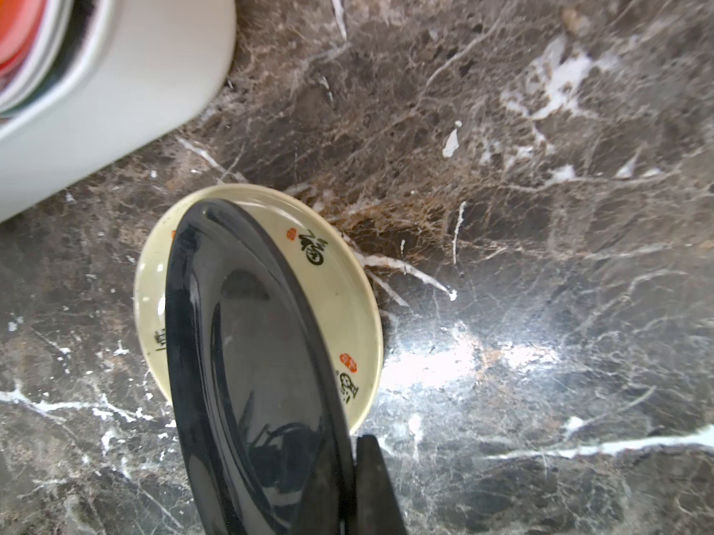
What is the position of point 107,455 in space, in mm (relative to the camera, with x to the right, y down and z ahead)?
(-201, 142, 259)

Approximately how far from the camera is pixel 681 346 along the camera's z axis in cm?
14.5

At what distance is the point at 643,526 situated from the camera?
0.17 meters

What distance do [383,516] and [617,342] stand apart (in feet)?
0.47

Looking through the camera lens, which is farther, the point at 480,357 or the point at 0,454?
the point at 0,454

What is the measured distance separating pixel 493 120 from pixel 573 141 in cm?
3.3

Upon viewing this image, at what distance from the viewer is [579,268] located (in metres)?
0.15

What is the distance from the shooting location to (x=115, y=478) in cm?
26.2

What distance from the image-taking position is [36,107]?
4.22 inches

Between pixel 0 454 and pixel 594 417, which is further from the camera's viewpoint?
pixel 0 454

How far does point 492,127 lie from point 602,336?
0.10 m

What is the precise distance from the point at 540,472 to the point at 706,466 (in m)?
0.07

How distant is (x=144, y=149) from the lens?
0.19 m

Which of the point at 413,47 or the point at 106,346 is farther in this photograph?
the point at 106,346

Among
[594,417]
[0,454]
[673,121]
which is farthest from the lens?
[0,454]

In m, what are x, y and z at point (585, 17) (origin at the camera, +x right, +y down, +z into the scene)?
(0.089, -0.091, 0.130)

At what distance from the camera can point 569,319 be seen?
0.504 feet

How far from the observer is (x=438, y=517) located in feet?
0.63

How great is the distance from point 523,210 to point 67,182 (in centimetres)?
25.0

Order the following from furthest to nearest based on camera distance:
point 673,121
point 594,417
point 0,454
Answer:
point 0,454 > point 594,417 > point 673,121

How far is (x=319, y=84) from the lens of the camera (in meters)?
0.16

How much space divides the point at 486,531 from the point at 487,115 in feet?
0.68

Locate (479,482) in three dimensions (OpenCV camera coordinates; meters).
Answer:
(0.067, 0.111, 0.182)
